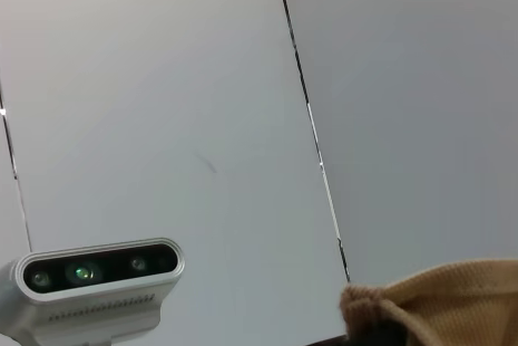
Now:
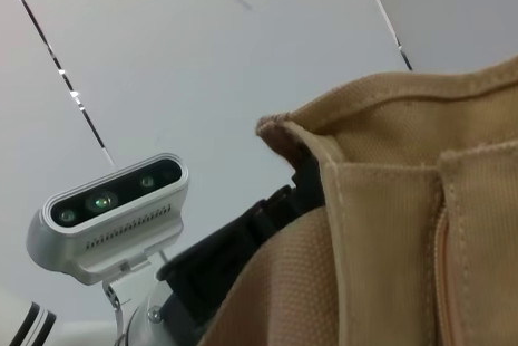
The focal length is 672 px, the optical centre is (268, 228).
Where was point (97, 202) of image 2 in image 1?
[78, 272]
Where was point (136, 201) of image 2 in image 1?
[121, 282]
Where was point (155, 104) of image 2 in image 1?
[108, 227]
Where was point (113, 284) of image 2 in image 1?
out of view
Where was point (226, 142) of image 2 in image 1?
hidden
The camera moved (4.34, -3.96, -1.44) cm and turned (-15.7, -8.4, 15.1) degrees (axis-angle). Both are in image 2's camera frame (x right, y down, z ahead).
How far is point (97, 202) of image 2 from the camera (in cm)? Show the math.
Same point in image 1: (78, 272)
Lens distortion: small
With the camera's turn undone = (78, 272) rotated by (15.7, 8.4, -15.1) degrees = (172, 124)
Shift in y = 124 - 202 = -78 px
Pixels from centre = 124 - 228 = -104 px
Depth = (focal length × move down - pixels from centre × move ahead) / shift = (672 × (-3.96) - (-104) × (-1.44)) / (-78) = (-2661.12 - 149.76) / (-78) = -2810.88 / (-78) = 36.0 cm
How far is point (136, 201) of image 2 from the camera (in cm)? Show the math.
Same point in image 1: (121, 282)
Lens distortion: small
With the camera's turn undone = (121, 282) rotated by (15.7, 8.4, -15.1) degrees = (215, 122)
Shift in x = 215 - 136 = 79 px
Pixels from centre = 215 - 268 = -53 px
Depth = (focal length × move right - pixels from centre × move ahead) / shift = (672 × 4.34 - (-53) × (-1.44)) / 79 = (2916.48 - 76.32) / 79 = 2840.16 / 79 = 36.0 cm
